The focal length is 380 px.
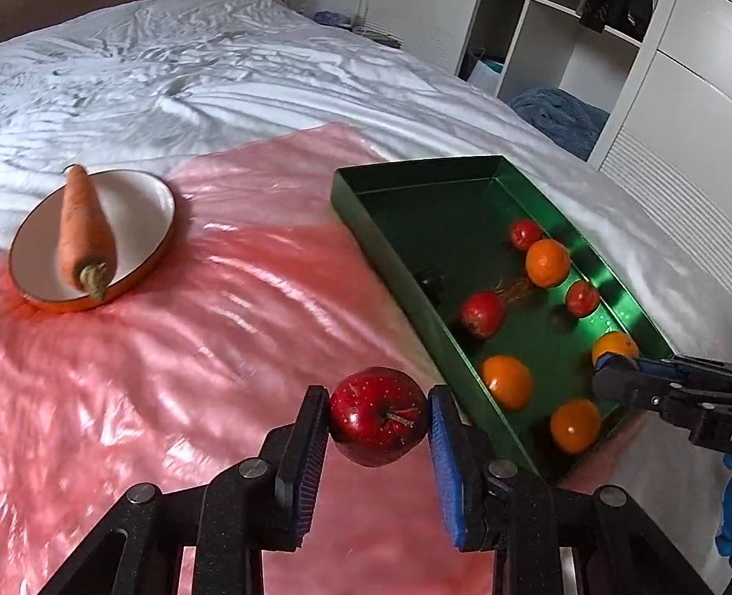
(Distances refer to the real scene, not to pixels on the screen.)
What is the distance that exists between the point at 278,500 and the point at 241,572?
24mm

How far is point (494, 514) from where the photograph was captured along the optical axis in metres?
0.067

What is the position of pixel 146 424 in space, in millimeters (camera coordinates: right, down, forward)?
(-126, 72, 182)

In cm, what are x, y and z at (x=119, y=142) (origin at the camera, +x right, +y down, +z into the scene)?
(-31.7, -19.9, 38.1)

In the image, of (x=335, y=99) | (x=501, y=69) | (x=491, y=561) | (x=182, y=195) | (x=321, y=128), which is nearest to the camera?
(x=491, y=561)

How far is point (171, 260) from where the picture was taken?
10.88 inches

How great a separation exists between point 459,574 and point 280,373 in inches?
6.04

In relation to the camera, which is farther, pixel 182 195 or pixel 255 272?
pixel 182 195

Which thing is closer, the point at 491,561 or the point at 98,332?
the point at 491,561

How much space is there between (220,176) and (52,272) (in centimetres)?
18.5

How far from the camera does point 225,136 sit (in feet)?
1.297

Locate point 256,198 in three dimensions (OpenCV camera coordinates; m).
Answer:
(-0.098, -0.088, 0.320)

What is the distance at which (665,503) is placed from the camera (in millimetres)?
188

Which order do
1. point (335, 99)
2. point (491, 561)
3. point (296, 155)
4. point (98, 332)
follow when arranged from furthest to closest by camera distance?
point (335, 99)
point (296, 155)
point (98, 332)
point (491, 561)

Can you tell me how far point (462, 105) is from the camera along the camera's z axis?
0.580 meters

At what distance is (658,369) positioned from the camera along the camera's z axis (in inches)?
6.86

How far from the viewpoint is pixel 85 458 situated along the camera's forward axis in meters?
0.158

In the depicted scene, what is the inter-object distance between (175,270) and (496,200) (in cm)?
33.5

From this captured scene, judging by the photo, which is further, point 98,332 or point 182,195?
point 182,195

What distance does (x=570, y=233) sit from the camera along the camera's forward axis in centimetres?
35.6

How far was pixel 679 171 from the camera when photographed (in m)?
0.787

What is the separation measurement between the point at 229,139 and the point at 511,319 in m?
0.354

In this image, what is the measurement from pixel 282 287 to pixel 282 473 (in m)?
0.192
